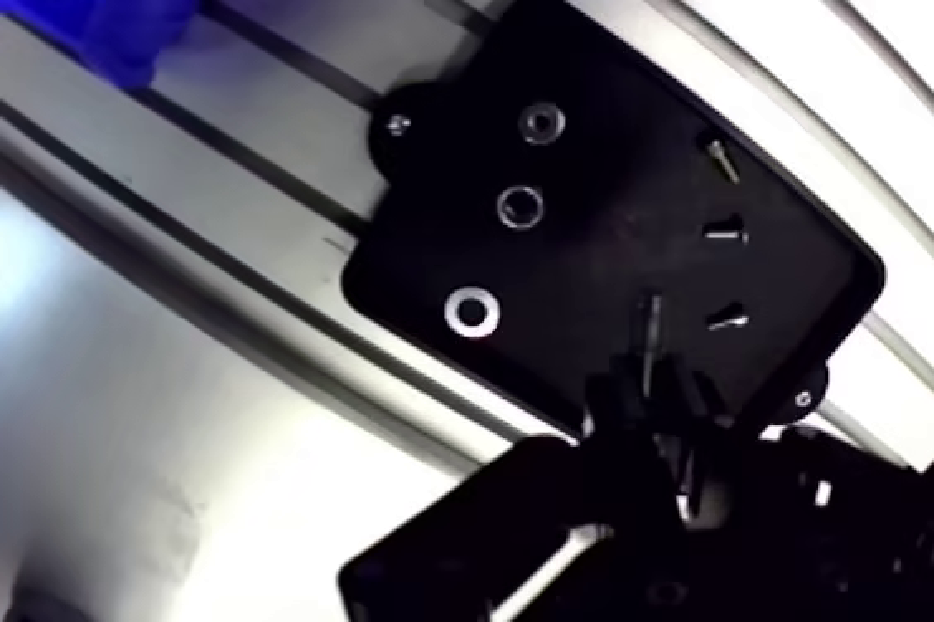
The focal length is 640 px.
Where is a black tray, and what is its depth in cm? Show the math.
Position in the image: (635, 186)
Opposite edges: (505, 392), (709, 111)
Apparent size = √((709 - 505)² + (392 - 111)²) = 347 px
Real size ≈ 15.0 cm
Depth = focal length × real size / apparent size = 640 × 15.0 / 347 = 27.7 cm
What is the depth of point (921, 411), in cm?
30.4
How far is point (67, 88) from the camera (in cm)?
23.2
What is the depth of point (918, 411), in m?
0.304
